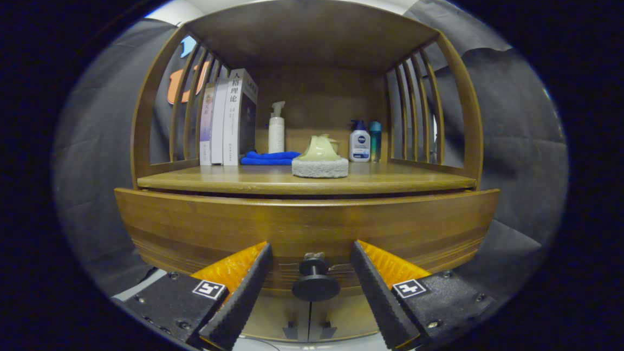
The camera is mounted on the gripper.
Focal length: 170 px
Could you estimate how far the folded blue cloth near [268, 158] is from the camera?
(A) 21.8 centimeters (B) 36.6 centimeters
B
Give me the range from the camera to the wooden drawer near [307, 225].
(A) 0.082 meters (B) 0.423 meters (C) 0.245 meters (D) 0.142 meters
D
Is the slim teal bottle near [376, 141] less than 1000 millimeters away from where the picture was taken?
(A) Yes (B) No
A
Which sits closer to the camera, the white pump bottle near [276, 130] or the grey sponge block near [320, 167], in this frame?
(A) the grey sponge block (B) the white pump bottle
A
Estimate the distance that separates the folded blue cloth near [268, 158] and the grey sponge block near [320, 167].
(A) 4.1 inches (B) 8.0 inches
B
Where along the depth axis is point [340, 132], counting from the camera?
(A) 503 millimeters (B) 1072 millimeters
A
